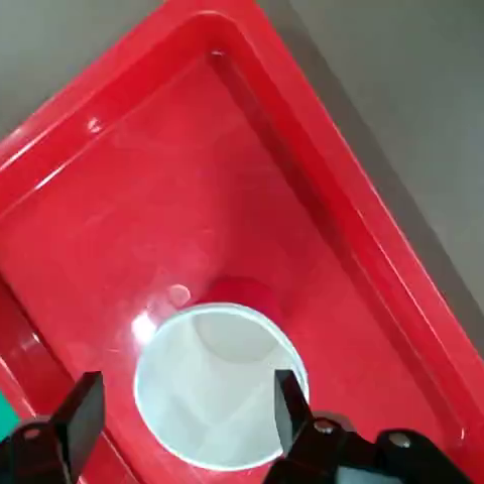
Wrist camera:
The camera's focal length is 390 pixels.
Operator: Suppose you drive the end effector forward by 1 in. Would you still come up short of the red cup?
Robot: Yes
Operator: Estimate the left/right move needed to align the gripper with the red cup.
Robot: Right by 0.5 in
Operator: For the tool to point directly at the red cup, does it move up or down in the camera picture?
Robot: Down
